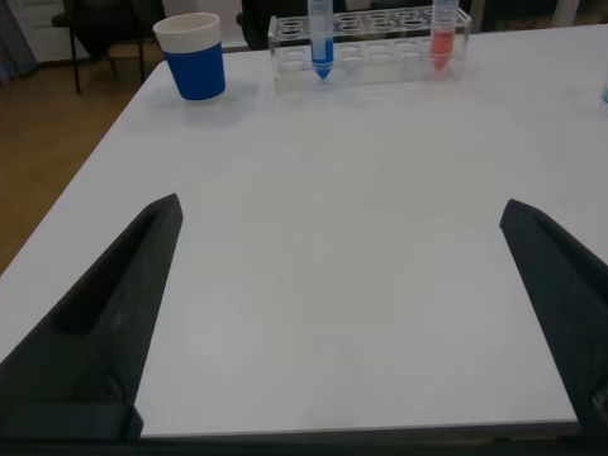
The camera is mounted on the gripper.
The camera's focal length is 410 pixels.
Q: Camera distance of the surface at (456, 283)? (in cm)
A: 27.9 cm.
Q: How far are the surface at (183, 67) and the surface at (451, 196) from each other? (in cm)
A: 33.7 cm.
Q: please estimate depth for the surface at (528, 98)
(in cm)
A: 46.2 cm.
